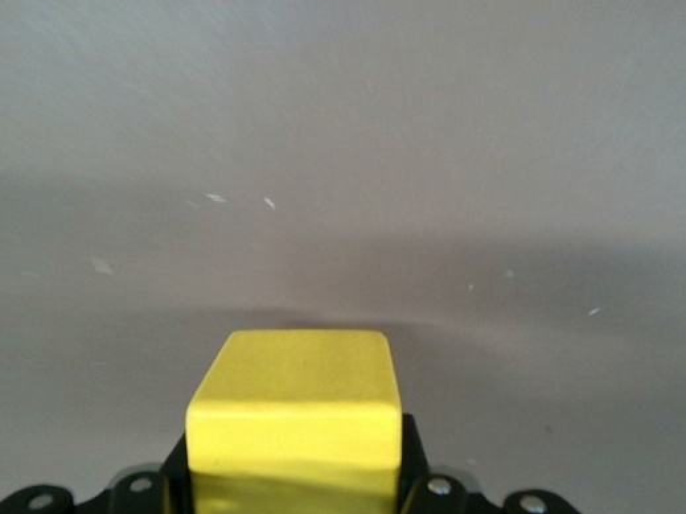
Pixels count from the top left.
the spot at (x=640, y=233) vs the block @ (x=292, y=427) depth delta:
7.5 cm.
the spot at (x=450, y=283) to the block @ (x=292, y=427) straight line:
10.2 cm.
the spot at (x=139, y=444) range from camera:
22.1 cm.
